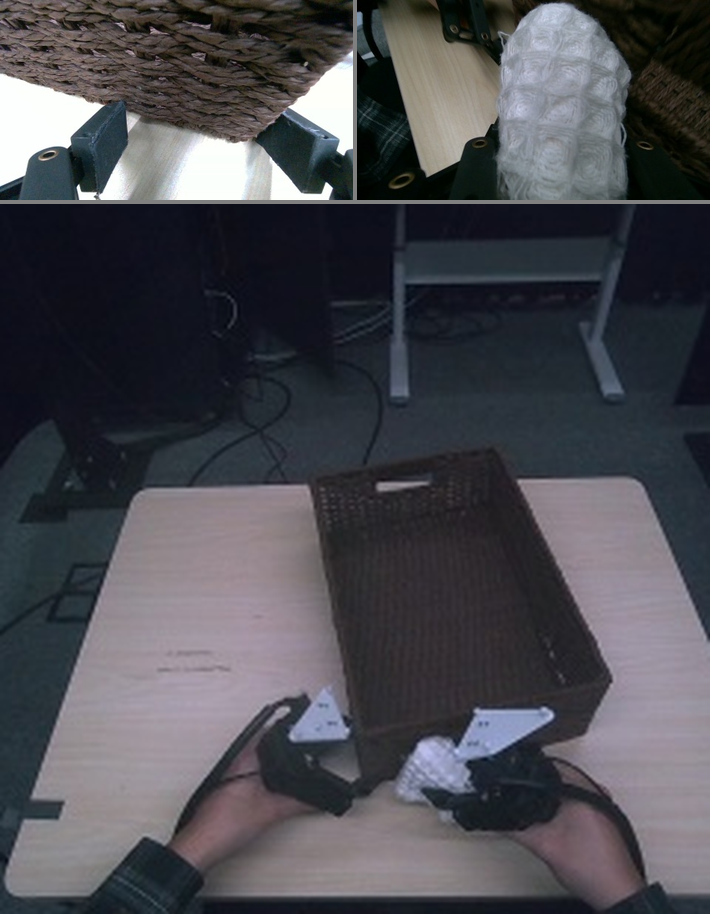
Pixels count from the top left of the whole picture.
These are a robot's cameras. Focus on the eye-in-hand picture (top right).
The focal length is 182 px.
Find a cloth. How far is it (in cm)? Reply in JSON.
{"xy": [560, 95], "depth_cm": 6.6}
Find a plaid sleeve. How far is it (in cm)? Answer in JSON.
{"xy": [377, 121], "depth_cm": 21.3}
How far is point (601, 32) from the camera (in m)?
0.077
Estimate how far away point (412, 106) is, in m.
0.167
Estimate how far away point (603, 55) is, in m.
0.073
